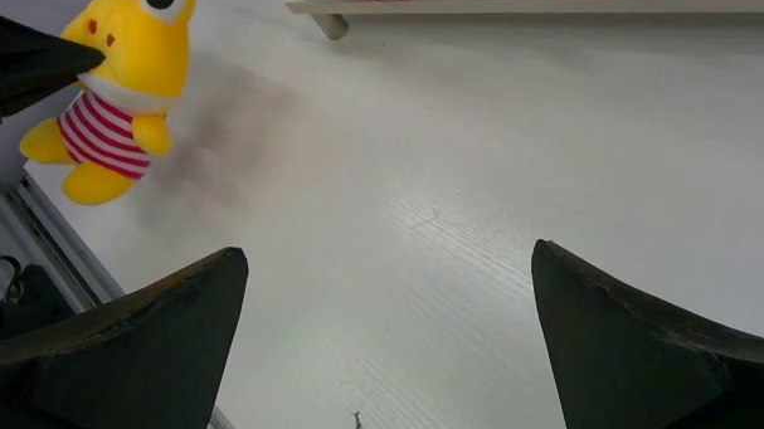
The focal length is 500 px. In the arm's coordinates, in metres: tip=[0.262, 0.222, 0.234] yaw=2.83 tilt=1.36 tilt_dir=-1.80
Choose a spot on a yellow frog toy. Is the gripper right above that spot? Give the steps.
Yellow frog toy: pixel (113, 131)
Spot straight below the gripper: (523, 354)
Offset right in the image ≈ -0.285 m
Offset up in the image ≈ 0.175 m
Image right, in the arm's axes = (cos(yaw), sin(yaw)) = (cos(2.83), sin(2.83)) = (-0.952, 0.307)
Image up, in the arm's axes = (-sin(yaw), cos(yaw)) = (-0.307, -0.952)
Move = offset right × image right + offset up × image up = -0.285 × (-0.952, 0.307) + 0.175 × (-0.307, -0.952) = (0.218, -0.254) m
New position = tip + move = (0.262, 0.222) + (0.218, -0.254) = (0.480, -0.032) m
Length of the move = √(0.218² + (-0.254)²) = 0.335 m
Lined up (within 0.02 m)? 0.335 ≥ 0.02, so no
